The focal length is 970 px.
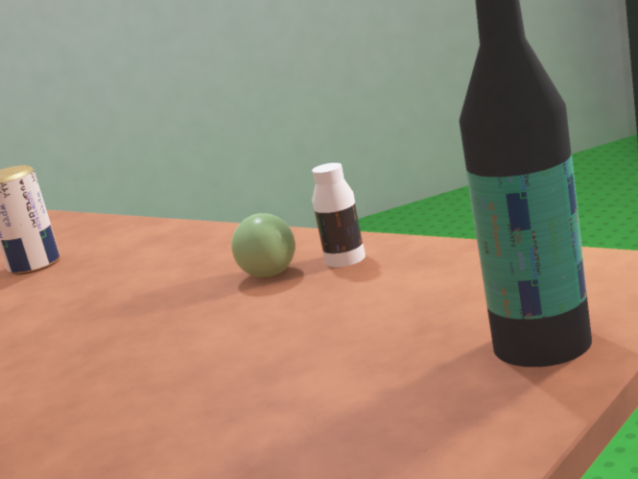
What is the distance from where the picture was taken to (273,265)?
0.989 metres

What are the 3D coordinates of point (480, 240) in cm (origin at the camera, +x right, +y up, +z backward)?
(11.9, -0.1, -71.8)

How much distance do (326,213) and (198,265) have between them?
0.191 metres

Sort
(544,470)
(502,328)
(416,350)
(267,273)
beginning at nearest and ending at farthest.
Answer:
(544,470), (502,328), (416,350), (267,273)

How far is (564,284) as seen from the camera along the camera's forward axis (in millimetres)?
703

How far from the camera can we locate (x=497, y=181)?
681 mm

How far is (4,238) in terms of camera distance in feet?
3.873

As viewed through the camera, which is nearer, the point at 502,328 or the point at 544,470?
the point at 544,470

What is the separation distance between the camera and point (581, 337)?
723 mm

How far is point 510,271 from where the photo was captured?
702mm

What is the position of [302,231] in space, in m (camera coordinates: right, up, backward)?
(-0.019, 0.009, -1.139)

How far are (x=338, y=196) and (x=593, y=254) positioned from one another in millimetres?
256

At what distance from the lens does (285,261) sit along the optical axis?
99.6 centimetres

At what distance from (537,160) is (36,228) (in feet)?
2.341

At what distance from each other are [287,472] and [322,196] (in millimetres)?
388

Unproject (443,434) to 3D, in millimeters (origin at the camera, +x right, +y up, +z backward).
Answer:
(85, -133, -660)

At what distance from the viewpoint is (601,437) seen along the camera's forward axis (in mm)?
650

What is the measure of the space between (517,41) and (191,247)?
1.956 feet

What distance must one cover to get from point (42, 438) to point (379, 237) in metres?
0.439

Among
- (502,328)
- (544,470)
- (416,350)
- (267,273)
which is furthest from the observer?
(267,273)

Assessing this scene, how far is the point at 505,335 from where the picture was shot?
72.8cm
